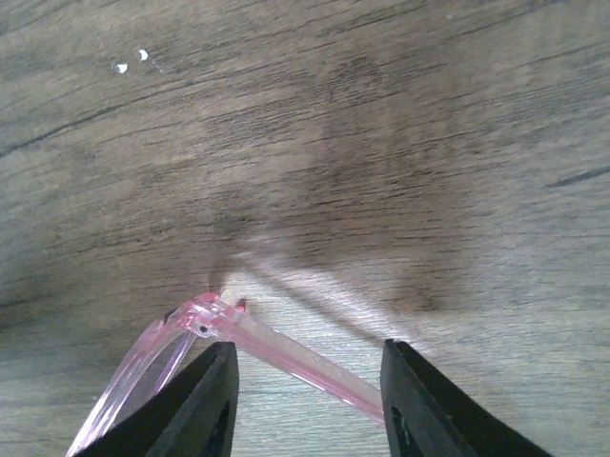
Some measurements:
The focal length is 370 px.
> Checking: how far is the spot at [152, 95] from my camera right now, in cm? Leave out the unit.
10.7
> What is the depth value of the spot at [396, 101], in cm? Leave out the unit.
9.2
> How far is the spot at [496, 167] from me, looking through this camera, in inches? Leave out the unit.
3.6
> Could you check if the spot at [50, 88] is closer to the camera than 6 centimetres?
nope
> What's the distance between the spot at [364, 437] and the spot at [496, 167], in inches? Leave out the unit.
3.9
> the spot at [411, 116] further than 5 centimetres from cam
yep
